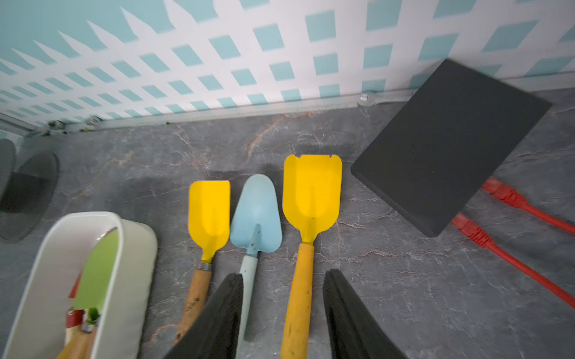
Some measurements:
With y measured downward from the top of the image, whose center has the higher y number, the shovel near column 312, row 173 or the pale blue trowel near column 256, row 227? The pale blue trowel.
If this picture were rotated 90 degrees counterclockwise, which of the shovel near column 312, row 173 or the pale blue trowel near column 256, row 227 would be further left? The shovel.
